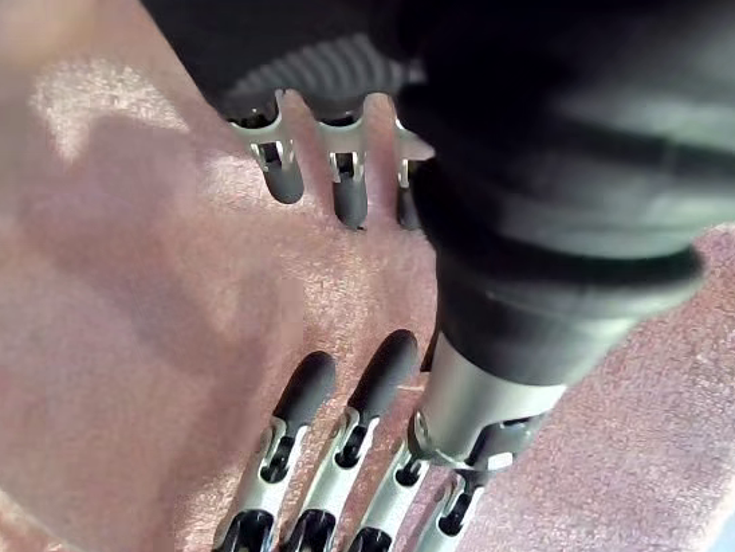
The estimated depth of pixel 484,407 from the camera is 79 mm.
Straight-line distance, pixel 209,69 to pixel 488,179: 70 mm.
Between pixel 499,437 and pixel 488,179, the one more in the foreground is pixel 488,179.
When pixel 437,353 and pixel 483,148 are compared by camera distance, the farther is pixel 437,353.
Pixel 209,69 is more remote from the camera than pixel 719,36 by 57 mm.
